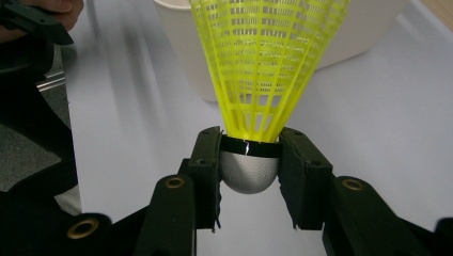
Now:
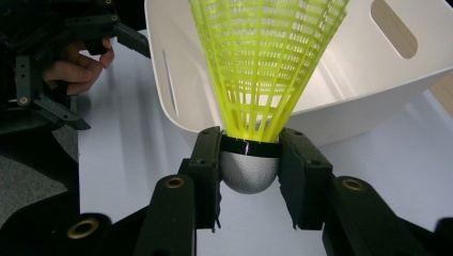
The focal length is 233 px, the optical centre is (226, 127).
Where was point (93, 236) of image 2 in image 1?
on the gripper
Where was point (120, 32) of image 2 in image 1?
moved
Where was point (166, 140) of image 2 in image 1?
[159, 81]
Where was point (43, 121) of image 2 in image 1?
[24, 63]
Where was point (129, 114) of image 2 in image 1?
[118, 61]
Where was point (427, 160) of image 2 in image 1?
[431, 77]
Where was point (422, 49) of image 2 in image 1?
out of view
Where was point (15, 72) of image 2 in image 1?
out of view
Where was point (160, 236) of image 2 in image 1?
on the gripper
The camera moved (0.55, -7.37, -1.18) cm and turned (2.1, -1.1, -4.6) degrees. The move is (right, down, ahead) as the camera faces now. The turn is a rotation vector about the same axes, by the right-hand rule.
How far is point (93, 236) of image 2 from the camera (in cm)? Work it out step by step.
Same point in image 1: it moves with the camera, so can't triangulate
Estimated depth ≈ 5.3 cm
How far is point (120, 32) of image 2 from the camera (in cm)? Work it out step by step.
Same point in image 1: it moved, so can't triangulate
Estimated depth ≈ 22.9 cm
